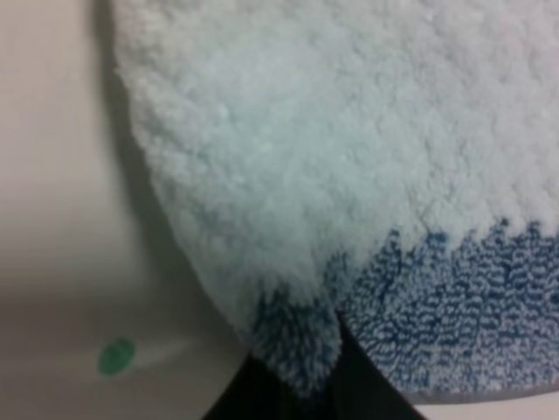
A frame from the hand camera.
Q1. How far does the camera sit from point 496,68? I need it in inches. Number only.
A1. 4.5

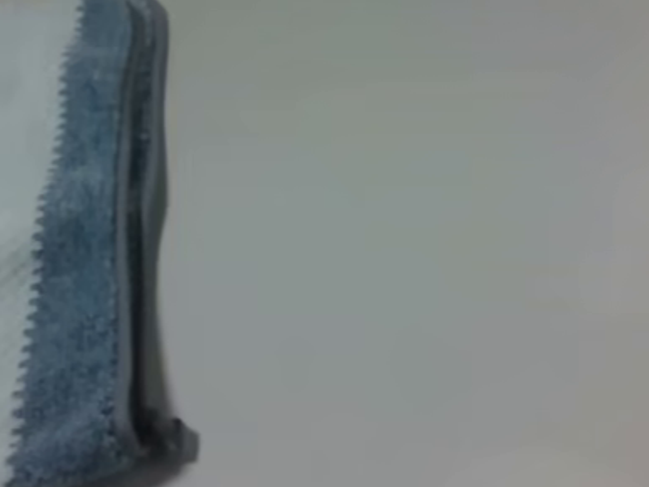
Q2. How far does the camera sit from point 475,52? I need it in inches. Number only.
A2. 22.1

